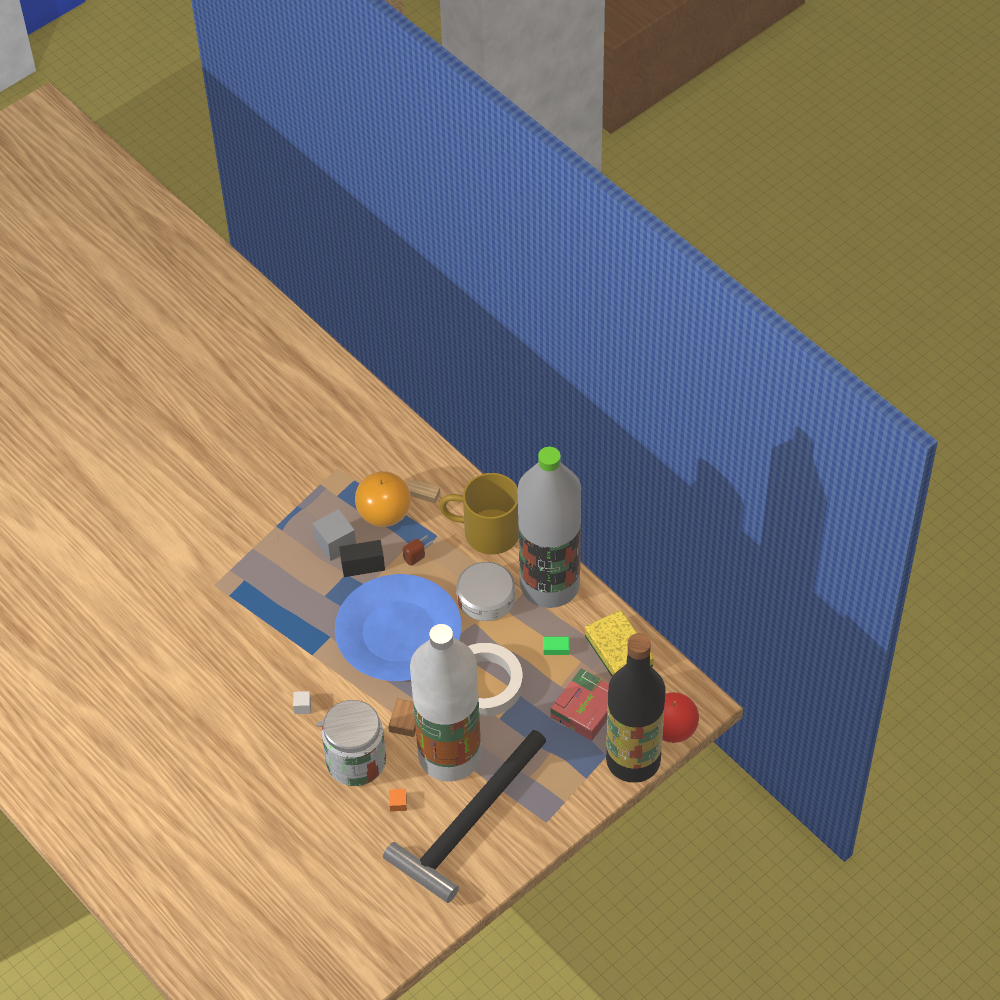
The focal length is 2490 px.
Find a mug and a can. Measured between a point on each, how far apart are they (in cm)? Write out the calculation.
Mug: pixel (487, 513), depth ≈ 370.1 cm
Can: pixel (486, 591), depth ≈ 358.3 cm
Difference in the image plane ≈ 11.2 cm
Depth difference = 370.1 − 358.3 = 11.8 cm
Total distance = √(difference in the image plane² + depth difference²) = √(11.2² + 11.8²) = 16.3 cm
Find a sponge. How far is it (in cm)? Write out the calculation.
Pixel: (611, 640)
Opposite edges: (596, 652), (633, 627)
Size in pixels = √((633 − 596)² + (652 − 627)²) = 45 px
True size ≈ 6.6 cm
Distance = focal length × true size ÷ size in pixels = 2490 × 6.6 ÷ 45 = 365.2 cm
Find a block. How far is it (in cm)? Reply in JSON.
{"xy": [302, 702], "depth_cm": 349.6}
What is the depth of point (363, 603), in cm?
360.5
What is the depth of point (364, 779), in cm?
342.6
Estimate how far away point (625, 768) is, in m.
3.409
